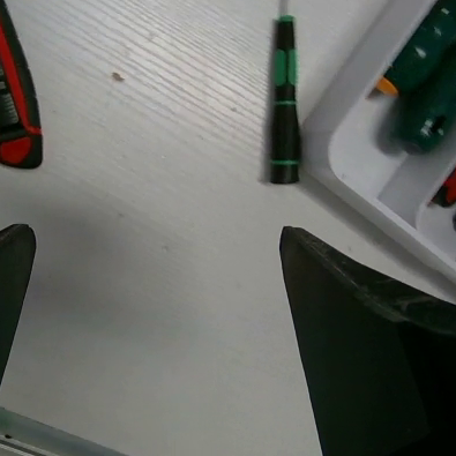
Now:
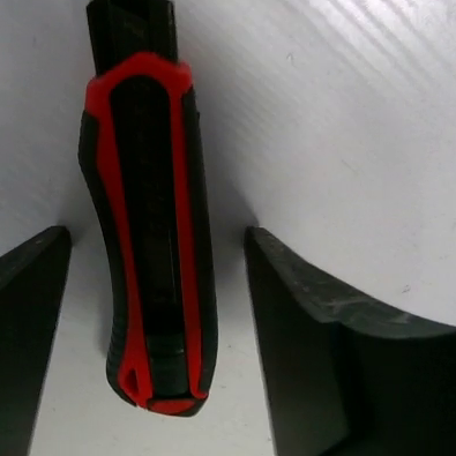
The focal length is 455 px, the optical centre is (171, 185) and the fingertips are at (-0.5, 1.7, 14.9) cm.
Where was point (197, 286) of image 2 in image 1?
[8, 44]
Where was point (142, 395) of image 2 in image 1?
out of view
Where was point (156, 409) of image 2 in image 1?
[5, 152]
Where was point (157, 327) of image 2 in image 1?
out of view
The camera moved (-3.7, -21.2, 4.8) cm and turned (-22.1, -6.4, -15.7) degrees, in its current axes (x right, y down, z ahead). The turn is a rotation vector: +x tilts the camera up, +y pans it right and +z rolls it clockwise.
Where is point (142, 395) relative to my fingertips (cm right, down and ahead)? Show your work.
In image 1: out of view, so can't triangulate
Estimated depth: about 16.7 cm
Right of the camera = (x - centre x) * depth / focal length = (142 - 171) * 16.7 / 455 = -1.1 cm
Down from the camera = (y - centre y) * depth / focal length = (395 - 185) * 16.7 / 455 = 7.7 cm
From the fingertips = (right, down, depth) - fingertips = (-1.1, 7.7, 16.7) - (-0.5, 1.7, 14.9) = (-0.6, 6.0, 1.8) cm
Between the fingers? no
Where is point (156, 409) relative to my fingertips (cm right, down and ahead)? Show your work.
In image 1: (5, 152)
Lens distortion: small
Without the rotation = (5, 152) rotated by (22.1, 6.4, 15.7) degrees = (85, -76)
Parallax in y = -76 - 409 = -485 px
Pixels from centre = -76 - 185 = -261 px
Depth = (focal length * move down - pixels from centre * move ahead) / parallax = (455 * (-21.2) - (-261) * 4.8) / (-485) = (-9646 - (-1252.8)) / (-485) = -8393.2 / (-485) = 17.3 cm
Right of the camera = (x - centre x) * depth / focal length = (156 - 171) * 17.3 / 455 = -0.6 cm
Down from the camera = (y - centre y) * depth / focal length = (409 - 185) * 17.3 / 455 = 8.5 cm
From the fingertips = (right, down, depth) - fingertips = (-0.6, 8.5, 17.3) - (-0.5, 1.7, 14.9) = (-0.1, 6.8, 2.4) cm
Between the fingers? no
